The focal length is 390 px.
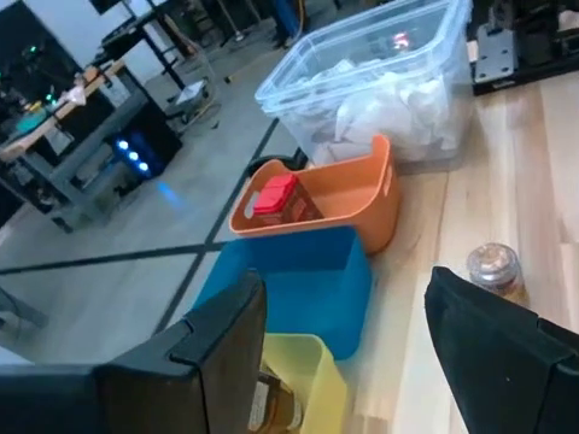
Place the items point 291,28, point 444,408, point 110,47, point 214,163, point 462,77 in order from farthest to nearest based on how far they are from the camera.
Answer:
point 291,28 > point 110,47 > point 214,163 > point 462,77 > point 444,408

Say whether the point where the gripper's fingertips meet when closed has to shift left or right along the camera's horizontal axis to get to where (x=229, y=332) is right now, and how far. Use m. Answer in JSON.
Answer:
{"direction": "left", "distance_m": 0.026}

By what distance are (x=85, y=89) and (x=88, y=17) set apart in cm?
143.6

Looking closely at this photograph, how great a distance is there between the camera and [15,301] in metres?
3.04

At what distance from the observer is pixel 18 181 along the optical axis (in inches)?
152.03

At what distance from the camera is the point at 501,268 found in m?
0.31

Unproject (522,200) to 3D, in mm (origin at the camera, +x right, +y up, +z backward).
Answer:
(260, 18, -420)

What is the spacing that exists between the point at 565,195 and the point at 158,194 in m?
3.58

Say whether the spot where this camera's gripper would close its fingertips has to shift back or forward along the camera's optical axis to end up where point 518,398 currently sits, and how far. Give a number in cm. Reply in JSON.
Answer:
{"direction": "back", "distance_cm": 4.5}

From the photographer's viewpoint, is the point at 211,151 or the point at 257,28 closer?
the point at 211,151

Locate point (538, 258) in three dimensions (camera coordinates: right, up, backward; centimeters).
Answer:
(24.0, -4.0, -36.2)

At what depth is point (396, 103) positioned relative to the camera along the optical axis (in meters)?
0.47

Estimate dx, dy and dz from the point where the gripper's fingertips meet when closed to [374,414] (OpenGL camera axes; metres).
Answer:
(0.060, -0.155, -0.231)

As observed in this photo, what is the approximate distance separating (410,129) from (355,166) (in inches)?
3.56

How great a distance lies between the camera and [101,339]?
239.7 centimetres

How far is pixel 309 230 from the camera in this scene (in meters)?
0.45

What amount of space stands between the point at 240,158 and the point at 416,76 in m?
2.93

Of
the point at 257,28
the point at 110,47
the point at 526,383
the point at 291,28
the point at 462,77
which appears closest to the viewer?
the point at 526,383

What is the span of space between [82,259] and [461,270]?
362.6 cm

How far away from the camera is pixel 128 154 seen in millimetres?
3914

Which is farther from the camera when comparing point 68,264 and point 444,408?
point 68,264

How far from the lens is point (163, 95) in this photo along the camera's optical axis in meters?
5.23

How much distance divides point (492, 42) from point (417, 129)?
312 millimetres

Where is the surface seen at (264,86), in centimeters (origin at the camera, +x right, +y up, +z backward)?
(-3.5, 19.0, -57.2)

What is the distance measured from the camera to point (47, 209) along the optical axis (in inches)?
161.83

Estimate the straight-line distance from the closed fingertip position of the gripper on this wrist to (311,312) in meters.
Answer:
0.36

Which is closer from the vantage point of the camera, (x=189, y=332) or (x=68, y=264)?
(x=189, y=332)
